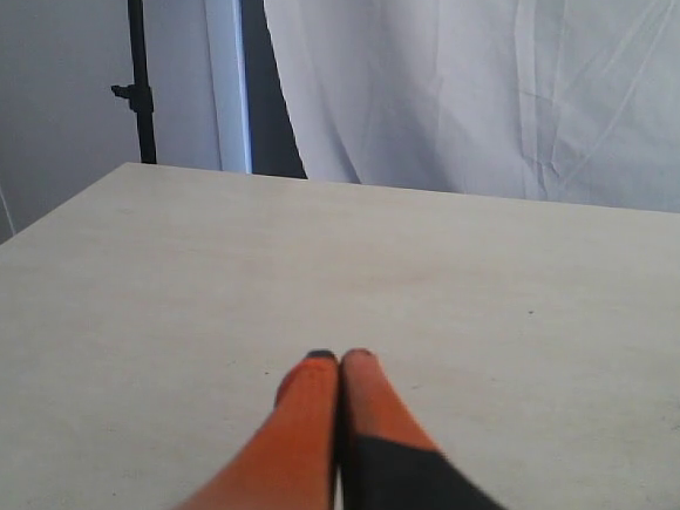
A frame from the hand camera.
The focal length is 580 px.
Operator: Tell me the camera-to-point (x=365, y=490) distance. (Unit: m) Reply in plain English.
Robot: That's 0.072 m.
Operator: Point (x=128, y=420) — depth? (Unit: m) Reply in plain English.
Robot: Its depth is about 0.359 m.
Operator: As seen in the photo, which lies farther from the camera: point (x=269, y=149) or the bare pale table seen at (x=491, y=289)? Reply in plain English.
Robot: point (x=269, y=149)
